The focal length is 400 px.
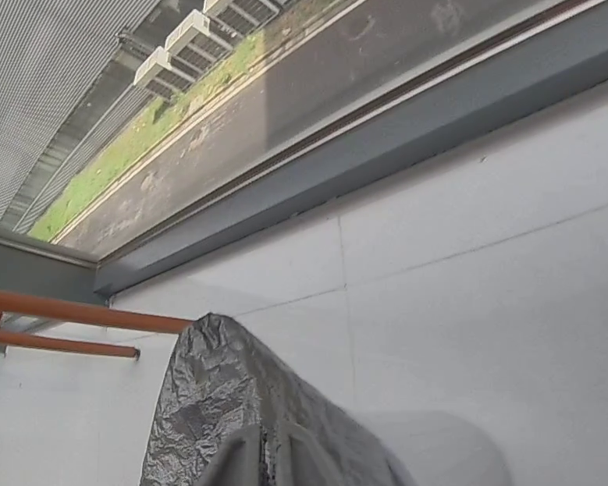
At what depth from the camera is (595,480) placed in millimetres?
316

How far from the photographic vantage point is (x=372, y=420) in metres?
0.494

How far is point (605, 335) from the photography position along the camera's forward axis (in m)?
0.352

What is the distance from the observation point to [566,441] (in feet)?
1.136

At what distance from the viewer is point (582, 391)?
35.1 centimetres
